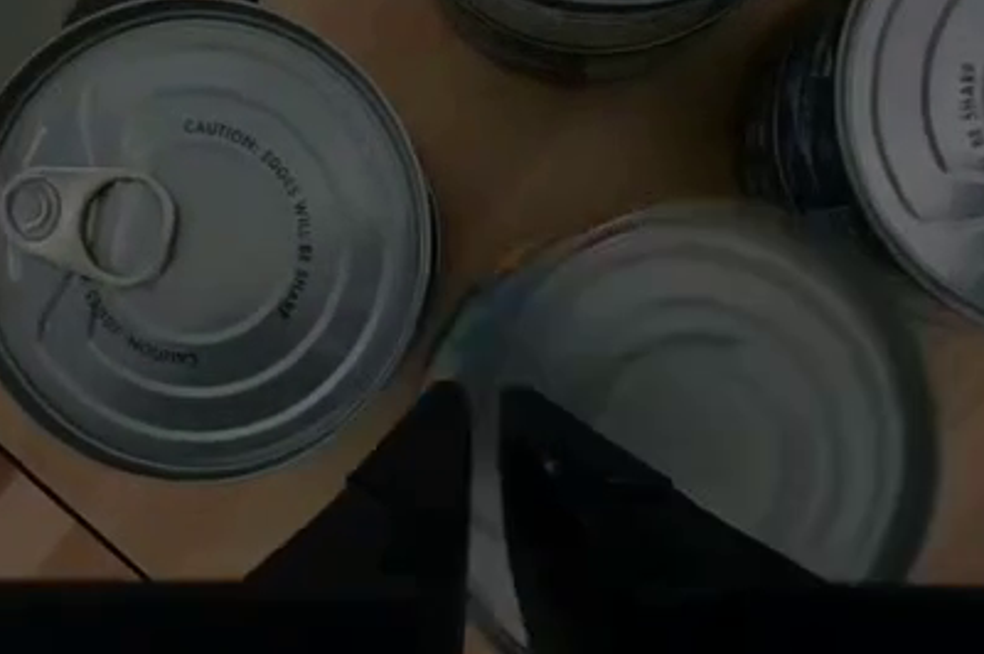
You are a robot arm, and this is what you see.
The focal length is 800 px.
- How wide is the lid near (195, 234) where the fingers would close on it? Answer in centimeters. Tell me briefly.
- Looks like 8.6 centimeters.
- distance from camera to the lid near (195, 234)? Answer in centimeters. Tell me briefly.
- Somewhere near 14.2 centimeters.
